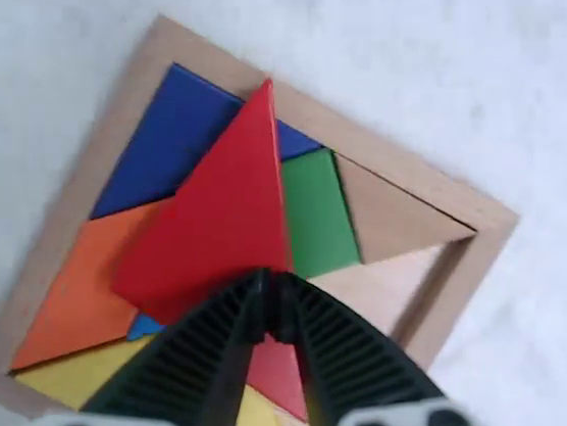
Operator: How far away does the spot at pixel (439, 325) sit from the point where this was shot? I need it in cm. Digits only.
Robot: 14.0
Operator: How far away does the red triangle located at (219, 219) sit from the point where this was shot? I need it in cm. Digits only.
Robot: 12.8
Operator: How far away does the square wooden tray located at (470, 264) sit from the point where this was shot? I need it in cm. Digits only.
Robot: 13.7
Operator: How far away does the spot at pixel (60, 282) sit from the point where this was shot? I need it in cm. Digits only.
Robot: 13.5
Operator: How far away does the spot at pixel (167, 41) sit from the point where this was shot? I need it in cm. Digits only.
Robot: 13.2
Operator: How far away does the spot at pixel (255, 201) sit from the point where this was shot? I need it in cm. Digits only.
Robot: 12.7
